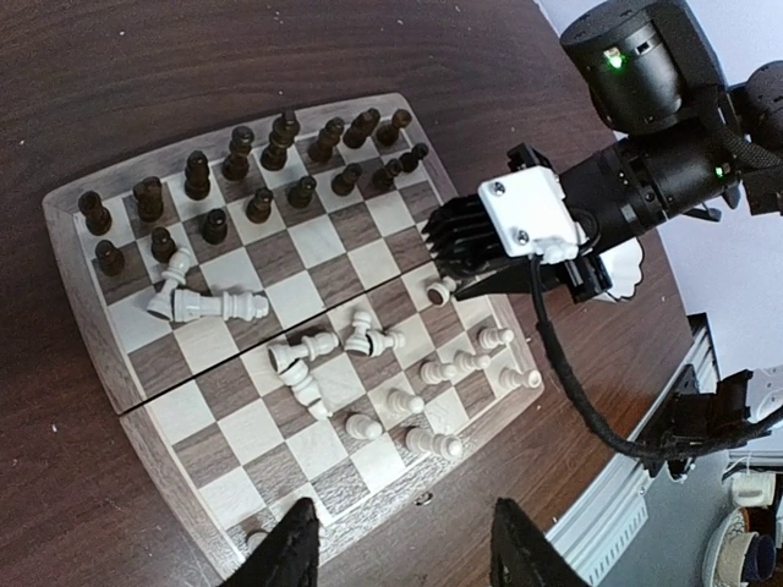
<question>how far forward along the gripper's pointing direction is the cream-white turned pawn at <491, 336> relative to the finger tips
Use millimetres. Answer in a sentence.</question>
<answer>The gripper's remaining advance to be level with the cream-white turned pawn at <491, 336> is 205 mm.</answer>
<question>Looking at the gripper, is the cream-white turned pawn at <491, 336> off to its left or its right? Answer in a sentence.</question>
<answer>Horizontally, the cream-white turned pawn at <491, 336> is offset from the gripper to the right.</answer>
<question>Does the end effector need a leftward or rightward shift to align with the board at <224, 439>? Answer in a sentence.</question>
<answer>Relative to my fingers, the board at <224, 439> is on my left.</answer>
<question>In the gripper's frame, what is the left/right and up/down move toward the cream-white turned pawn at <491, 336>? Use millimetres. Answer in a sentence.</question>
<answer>The gripper should go 63 mm to the right and 60 mm down.</answer>
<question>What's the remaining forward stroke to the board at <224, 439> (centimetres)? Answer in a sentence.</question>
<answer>Measured along the approach axis, the fingertips are short of the board at <224, 439> by 9.9 cm.</answer>
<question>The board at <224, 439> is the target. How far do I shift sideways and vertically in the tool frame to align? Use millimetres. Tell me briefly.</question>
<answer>It's 105 mm to the left and 72 mm down.</answer>
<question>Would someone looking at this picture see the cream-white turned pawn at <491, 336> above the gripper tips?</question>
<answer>Yes.</answer>
